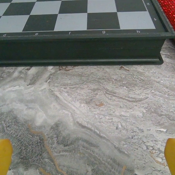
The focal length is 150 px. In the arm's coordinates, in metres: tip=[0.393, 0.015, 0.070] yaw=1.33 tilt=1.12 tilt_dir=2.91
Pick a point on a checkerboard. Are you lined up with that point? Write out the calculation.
Checkerboard: pixel (63, 20)
Spot straight below the gripper: (88, 167)
Offset right in the image ~ -0.030 m
Offset up in the image ~ 0.165 m
Image right, in the arm's axes = (cos(yaw), sin(yaw)) = (cos(1.33), sin(1.33)) = (0.238, 0.971)
Image up, in the arm's axes = (-sin(yaw), cos(yaw)) = (-0.971, 0.238)
Move = offset right * image right + offset up * image up = -0.030 * (0.238, 0.971) + 0.165 * (-0.971, 0.238) = (-0.167, 0.010) m
New position = tip + move = (0.393, 0.015) + (-0.167, 0.010) = (0.226, 0.025) m
Length of the move = sqrt((-0.167)**2 + 0.010**2) = 0.167 m
Lined up (within 0.02 m)? 0.167 >= 0.02, so no
